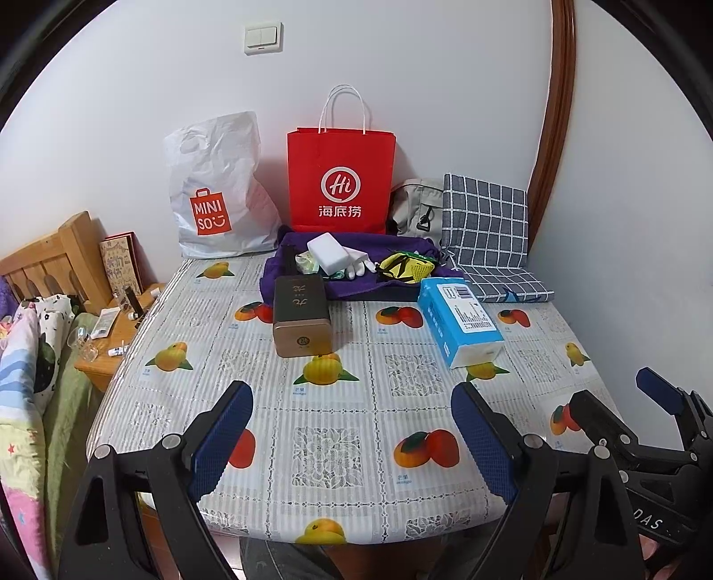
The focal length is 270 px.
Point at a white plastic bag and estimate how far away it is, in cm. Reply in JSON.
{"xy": [226, 214], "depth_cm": 49.1}
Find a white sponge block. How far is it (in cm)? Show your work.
Pixel: (325, 248)
Opposite edges: (317, 262), (340, 244)
Apparent size = √((340 − 317)² + (262 − 244)²) = 29 px
Real size ≈ 5.5 cm
Depth = focal length × real size / apparent size = 270 × 5.5 / 29 = 51.2 cm
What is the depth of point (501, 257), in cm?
61.2
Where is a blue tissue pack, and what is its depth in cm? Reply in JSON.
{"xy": [466, 337], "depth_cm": 36.5}
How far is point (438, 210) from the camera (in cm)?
60.5
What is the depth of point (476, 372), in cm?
38.8
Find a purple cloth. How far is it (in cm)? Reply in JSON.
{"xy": [379, 246], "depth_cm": 63.5}
